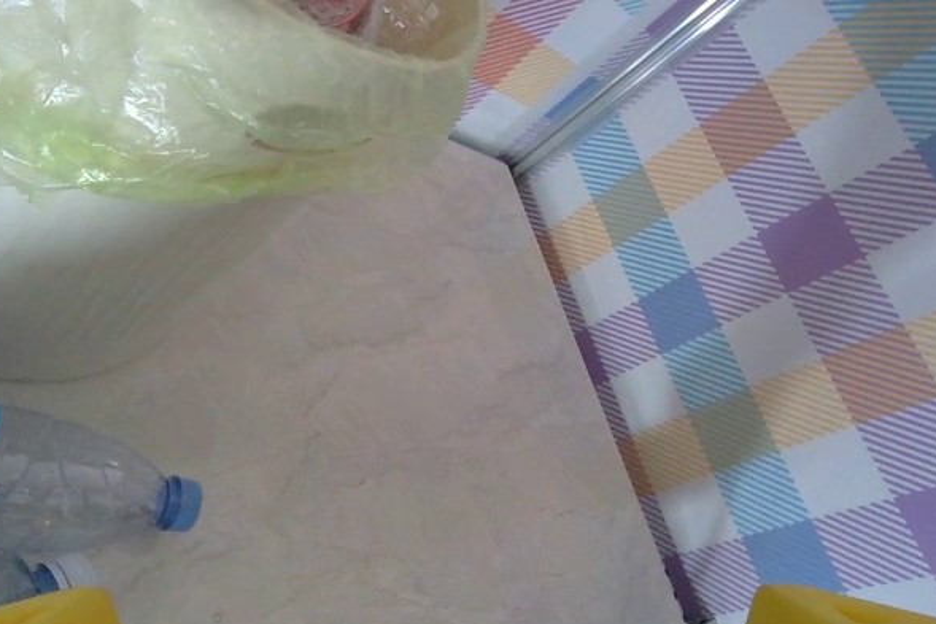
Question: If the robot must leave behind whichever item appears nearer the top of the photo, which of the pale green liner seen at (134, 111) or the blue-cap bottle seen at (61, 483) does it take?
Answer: the blue-cap bottle

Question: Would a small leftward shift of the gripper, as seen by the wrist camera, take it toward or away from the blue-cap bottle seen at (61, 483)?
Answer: toward

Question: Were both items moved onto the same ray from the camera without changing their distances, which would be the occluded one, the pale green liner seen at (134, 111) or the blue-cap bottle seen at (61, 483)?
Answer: the blue-cap bottle

